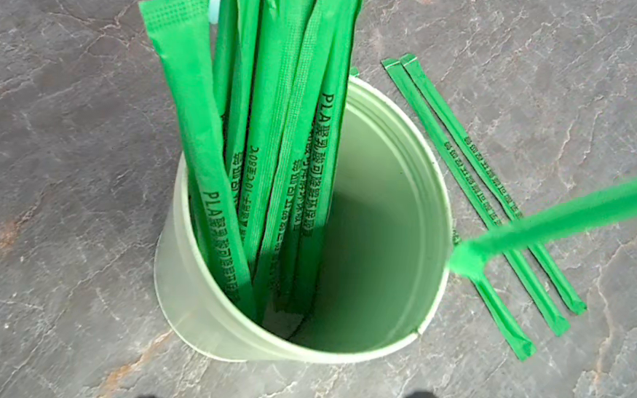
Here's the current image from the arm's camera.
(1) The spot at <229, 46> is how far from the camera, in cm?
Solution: Approx. 14.1 centimetres.
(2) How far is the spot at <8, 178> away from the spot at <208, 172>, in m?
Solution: Approx. 0.200 metres.
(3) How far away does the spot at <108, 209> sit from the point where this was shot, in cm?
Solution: Approx. 29.8 centimetres.
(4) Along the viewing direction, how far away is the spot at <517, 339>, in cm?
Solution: Approx. 38.2 centimetres.
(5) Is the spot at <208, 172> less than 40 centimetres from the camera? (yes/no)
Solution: Yes.
